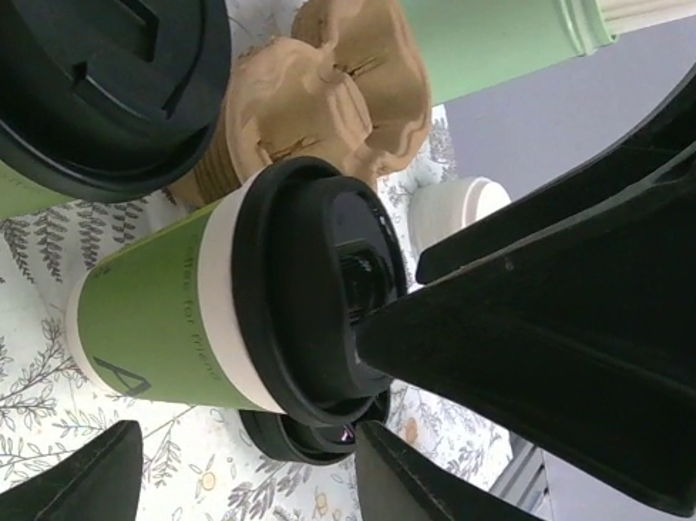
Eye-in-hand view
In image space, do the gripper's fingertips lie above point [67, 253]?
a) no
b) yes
a) no
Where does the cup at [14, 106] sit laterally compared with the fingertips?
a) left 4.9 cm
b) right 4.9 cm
a) left 4.9 cm
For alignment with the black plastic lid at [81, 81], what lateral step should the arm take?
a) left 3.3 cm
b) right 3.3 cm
a) left 3.3 cm
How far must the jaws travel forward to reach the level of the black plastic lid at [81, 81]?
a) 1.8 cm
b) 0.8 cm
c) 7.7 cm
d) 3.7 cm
d) 3.7 cm
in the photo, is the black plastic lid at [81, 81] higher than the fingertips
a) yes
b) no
a) yes
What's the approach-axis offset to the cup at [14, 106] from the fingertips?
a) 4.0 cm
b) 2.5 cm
a) 4.0 cm
